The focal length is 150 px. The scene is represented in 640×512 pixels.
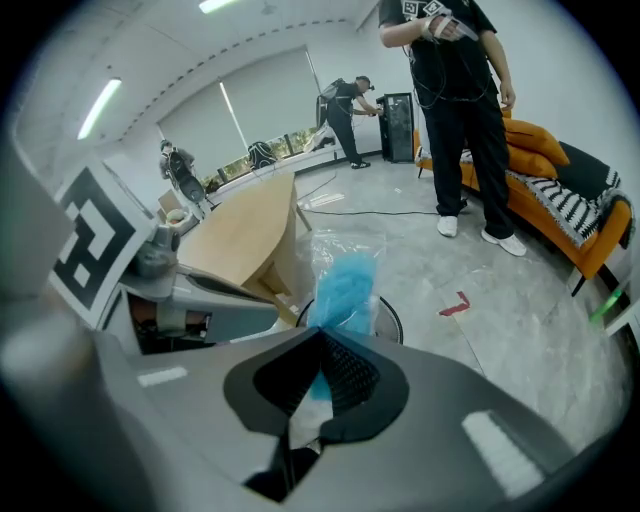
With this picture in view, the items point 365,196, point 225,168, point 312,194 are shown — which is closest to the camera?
point 365,196

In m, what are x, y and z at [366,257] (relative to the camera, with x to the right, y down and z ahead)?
(0.037, 0.003, 0.129)

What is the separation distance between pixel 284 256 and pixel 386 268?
0.565 m

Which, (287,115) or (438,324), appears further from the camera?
(287,115)

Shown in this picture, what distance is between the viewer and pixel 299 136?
8.415 ft

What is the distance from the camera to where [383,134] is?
201.6cm

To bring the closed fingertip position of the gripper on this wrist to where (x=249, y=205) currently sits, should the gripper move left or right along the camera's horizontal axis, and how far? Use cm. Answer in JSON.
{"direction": "left", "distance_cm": 27.0}

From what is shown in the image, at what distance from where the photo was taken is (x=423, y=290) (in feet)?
1.854

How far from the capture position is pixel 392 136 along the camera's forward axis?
1784 mm

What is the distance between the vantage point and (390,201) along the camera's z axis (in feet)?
3.821

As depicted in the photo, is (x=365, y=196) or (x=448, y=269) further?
(x=365, y=196)

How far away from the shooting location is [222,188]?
2718 mm

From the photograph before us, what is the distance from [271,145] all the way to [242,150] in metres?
0.612

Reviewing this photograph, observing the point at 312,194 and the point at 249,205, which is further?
the point at 312,194

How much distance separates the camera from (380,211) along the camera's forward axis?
1091mm

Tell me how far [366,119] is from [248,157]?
2487 mm

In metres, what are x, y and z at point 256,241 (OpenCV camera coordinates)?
(-0.139, -0.025, 0.297)

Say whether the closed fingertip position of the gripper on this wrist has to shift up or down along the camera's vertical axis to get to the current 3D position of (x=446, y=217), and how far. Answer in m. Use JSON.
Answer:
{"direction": "up", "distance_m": 0.268}

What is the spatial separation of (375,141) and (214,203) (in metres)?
3.715

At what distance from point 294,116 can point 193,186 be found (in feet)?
7.262

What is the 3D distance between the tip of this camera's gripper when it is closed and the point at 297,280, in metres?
0.723

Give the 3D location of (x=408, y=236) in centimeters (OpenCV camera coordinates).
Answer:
(49.9, -10.0, 81.8)

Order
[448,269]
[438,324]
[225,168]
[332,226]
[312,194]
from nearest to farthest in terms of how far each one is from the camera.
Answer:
[438,324] < [448,269] < [332,226] < [312,194] < [225,168]

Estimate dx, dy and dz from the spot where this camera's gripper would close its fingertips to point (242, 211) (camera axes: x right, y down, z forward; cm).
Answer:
(-28.1, -20.2, 38.0)

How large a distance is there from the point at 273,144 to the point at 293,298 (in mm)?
3179

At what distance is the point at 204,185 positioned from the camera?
264.3cm

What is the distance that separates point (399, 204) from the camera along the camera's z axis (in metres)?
1.097
